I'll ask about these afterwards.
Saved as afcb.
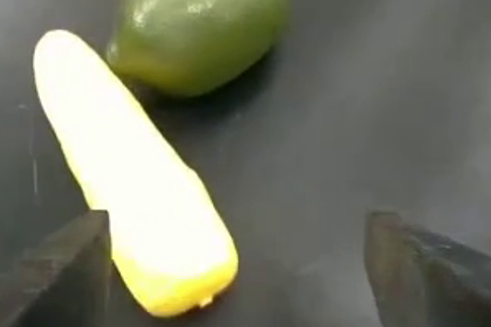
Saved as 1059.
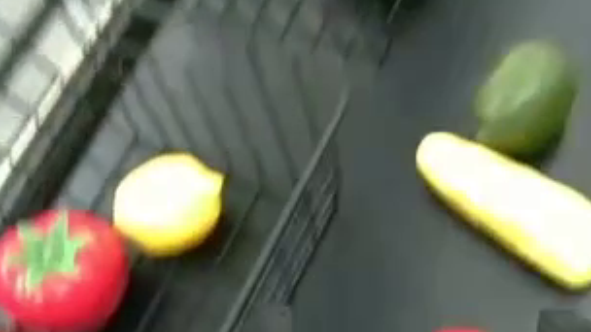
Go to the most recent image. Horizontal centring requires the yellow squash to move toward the left.
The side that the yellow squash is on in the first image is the left.
